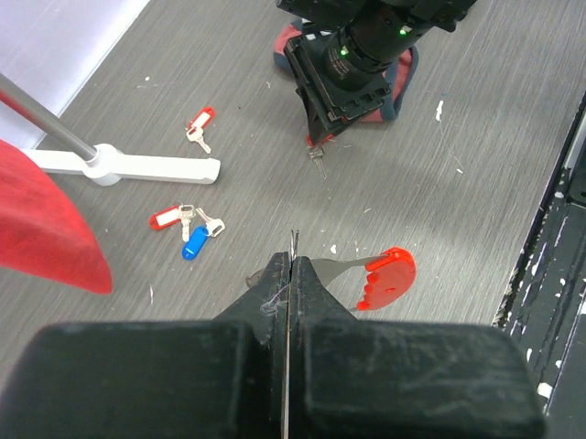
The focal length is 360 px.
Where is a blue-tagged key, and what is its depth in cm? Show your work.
Location: (198, 238)
Endpoints: (185, 259), (205, 227)
Size in the image = sqrt((205 - 185)**2 + (259 - 227)**2) = 38 px
Actual size ~ 4.8 cm
Distance from the camera = focal length * actual size / size in the image = 360 * 4.8 / 38 = 45.5 cm
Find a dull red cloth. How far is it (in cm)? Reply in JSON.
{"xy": [48, 241], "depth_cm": 28.3}
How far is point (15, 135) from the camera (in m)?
0.565
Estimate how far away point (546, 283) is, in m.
0.384
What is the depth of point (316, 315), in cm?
8.5
